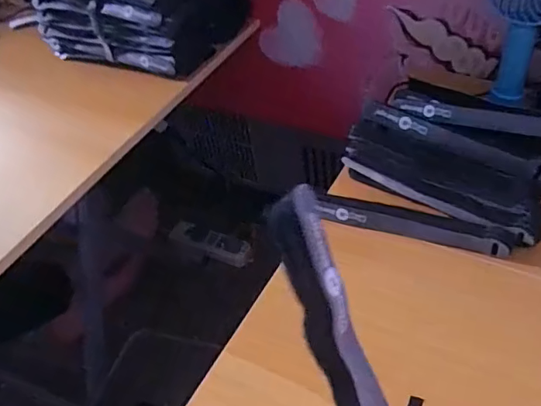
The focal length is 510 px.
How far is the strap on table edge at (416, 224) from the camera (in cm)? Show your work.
Edges: (318, 203), (515, 246)
Real size ≈ 19.3 cm
Size in pixels = √((515 - 318)² + (246 - 203)²) = 202 px
Distance = focal length × real size / size in pixels = 510 × 19.3 / 202 = 48.7 cm
